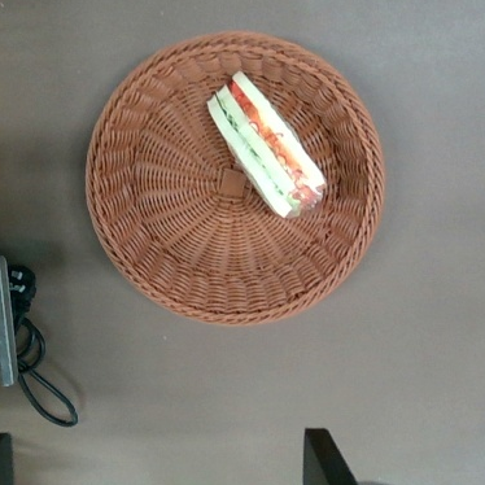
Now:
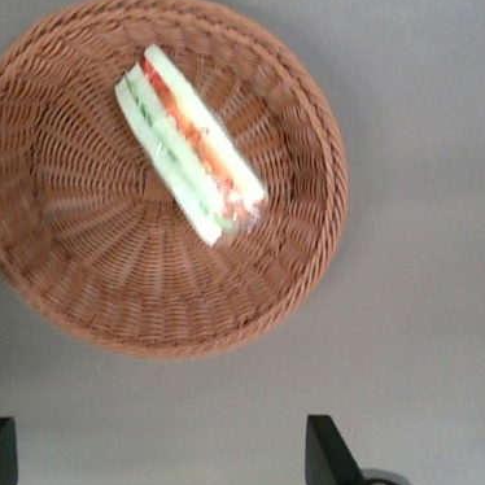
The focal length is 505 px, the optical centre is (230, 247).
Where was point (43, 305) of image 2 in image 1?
[133, 274]
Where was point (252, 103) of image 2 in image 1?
[310, 119]
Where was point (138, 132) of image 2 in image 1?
[225, 136]
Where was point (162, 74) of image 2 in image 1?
[247, 93]
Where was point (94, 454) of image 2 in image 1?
[152, 419]
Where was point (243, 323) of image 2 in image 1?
[294, 297]
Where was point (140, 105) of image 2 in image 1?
[228, 116]
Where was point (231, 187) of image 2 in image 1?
[300, 175]
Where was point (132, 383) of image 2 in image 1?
[192, 354]
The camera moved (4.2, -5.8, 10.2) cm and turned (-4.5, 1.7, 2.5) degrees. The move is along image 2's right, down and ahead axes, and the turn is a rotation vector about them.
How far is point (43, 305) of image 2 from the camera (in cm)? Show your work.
Match in image 1: (133, 274)
Lens distortion: small
Corrected for the turn = (133, 274) rotated by (4.5, -1.7, -2.5) degrees = (118, 239)
Parallax in x = 118 - 43 = 75 px
Pixels from centre = 118 - 230 = -112 px
Depth = (focal length * move right - pixels from centre * move ahead) / parallax = (505 * 4.2 - (-112) * 10.2) / 75 = (2121 - (-1142.4)) / 75 = 3263.4 / 75 = 43.5 cm
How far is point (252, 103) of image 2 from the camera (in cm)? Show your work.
Match in image 1: (310, 119)
Lens distortion: small
Corrected for the turn = (310, 119) rotated by (4.5, -1.7, -2.5) degrees = (290, 73)
Parallax in x = 290 - 252 = 38 px
Pixels from centre = 290 - 230 = 60 px
Depth = (focal length * move right - pixels from centre * move ahead) / parallax = (505 * 4.2 - 60 * 10.2) / 38 = (2121 - 612) / 38 = 1509 / 38 = 39.7 cm
